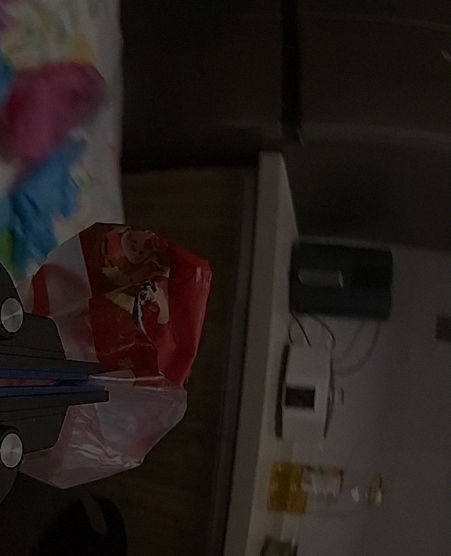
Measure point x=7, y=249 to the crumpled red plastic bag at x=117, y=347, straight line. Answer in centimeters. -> Approx. 25.0 centimetres.
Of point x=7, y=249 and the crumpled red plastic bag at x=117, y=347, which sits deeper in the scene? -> Point x=7, y=249.
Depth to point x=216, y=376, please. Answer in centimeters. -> Approx. 86.9 centimetres.
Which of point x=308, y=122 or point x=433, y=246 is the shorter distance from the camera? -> Point x=308, y=122.
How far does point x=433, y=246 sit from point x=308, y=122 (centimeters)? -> Approx. 76.7 centimetres.
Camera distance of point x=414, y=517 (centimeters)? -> Approx. 116.3 centimetres.
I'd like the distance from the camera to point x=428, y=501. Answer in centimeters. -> Approx. 116.8 centimetres.
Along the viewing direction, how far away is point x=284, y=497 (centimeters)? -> Approx. 107.0 centimetres.
